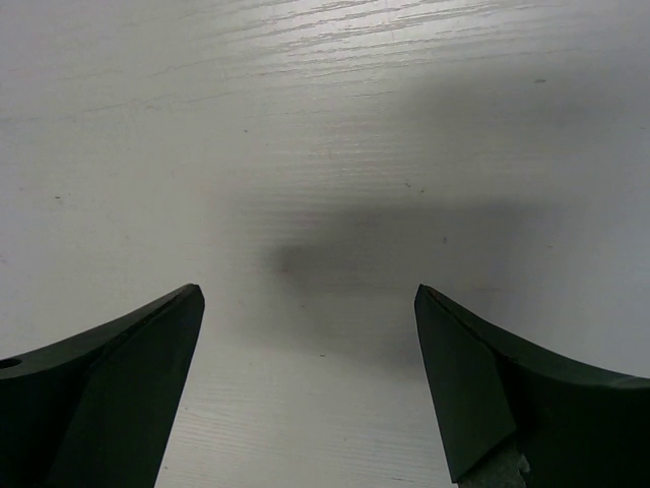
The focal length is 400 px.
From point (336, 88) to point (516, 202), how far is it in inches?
3.31

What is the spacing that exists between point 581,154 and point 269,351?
172mm

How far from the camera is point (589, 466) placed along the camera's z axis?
5.8 cm

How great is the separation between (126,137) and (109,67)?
1.18 inches

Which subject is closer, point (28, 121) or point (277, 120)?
point (277, 120)

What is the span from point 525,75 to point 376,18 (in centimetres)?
5.7

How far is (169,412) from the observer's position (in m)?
0.119

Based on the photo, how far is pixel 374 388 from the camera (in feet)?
0.704

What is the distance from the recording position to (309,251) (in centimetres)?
18.8

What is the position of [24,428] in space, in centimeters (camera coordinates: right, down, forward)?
(-4.8, 2.8, 6.2)

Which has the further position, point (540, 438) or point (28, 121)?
point (28, 121)

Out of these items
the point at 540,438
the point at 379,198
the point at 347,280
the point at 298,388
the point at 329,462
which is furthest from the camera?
the point at 329,462

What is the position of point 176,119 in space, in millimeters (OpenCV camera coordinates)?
(-66, -58, 175)

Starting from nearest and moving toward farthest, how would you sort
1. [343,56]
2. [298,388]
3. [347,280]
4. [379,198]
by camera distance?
[343,56], [379,198], [347,280], [298,388]

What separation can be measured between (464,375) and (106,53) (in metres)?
0.188

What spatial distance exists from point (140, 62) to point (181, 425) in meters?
0.223

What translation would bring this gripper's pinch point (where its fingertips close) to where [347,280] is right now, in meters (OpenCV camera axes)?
(0.017, -0.002, 0.040)

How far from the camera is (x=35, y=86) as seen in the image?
185 mm

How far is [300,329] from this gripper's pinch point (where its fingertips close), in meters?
0.065

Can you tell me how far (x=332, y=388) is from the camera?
0.726 ft

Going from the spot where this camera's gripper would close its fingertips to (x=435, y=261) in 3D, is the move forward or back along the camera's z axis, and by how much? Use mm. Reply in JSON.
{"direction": "forward", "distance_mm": 26}

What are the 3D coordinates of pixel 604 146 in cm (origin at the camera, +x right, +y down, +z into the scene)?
(10.1, -3.7, 14.2)

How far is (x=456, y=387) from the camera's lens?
10.6 cm

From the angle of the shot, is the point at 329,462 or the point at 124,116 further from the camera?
the point at 329,462

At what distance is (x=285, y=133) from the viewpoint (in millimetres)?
167

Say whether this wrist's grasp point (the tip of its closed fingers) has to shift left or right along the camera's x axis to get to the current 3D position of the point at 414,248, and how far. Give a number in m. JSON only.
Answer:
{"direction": "right", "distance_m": 0.046}

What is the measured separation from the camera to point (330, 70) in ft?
0.500
